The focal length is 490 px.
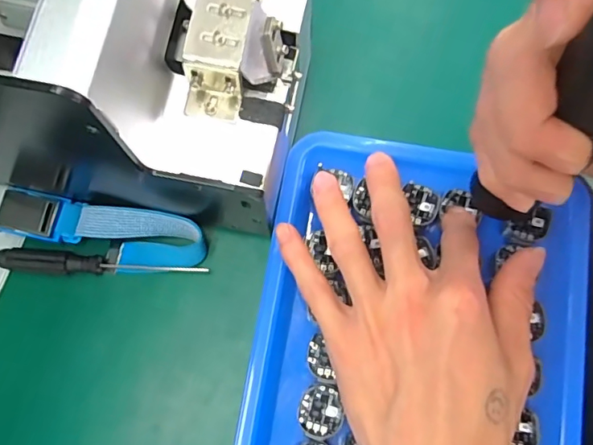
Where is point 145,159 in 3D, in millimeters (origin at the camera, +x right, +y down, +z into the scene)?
(-67, -27, 220)

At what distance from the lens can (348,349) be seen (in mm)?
225

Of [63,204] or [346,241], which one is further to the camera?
[63,204]

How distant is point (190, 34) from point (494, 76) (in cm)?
12.7

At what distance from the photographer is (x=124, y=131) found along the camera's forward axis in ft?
0.714

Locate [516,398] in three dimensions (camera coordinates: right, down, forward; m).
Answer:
(0.097, 0.078, 0.207)

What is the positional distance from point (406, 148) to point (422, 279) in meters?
0.094

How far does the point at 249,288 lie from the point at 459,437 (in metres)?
0.147

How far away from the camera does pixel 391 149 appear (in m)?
0.285

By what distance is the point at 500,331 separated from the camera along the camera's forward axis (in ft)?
0.731

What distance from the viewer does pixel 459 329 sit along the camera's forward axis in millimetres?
202

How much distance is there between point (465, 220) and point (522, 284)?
45 mm

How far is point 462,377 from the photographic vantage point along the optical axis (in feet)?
0.653

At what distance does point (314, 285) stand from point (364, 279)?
0.093 ft

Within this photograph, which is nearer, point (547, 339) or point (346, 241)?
point (346, 241)

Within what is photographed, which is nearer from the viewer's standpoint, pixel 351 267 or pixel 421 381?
pixel 421 381

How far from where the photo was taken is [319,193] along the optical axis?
254 mm

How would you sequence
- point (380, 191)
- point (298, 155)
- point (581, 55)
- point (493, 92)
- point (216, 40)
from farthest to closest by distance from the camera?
point (298, 155) → point (380, 191) → point (216, 40) → point (493, 92) → point (581, 55)

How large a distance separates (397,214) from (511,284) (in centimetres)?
6.6

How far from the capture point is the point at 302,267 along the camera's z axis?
24.6 centimetres

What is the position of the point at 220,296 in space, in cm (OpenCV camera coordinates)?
(-4.6, 4.5, 29.3)

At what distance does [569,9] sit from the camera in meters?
0.130

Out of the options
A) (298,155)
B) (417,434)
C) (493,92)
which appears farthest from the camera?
(298,155)
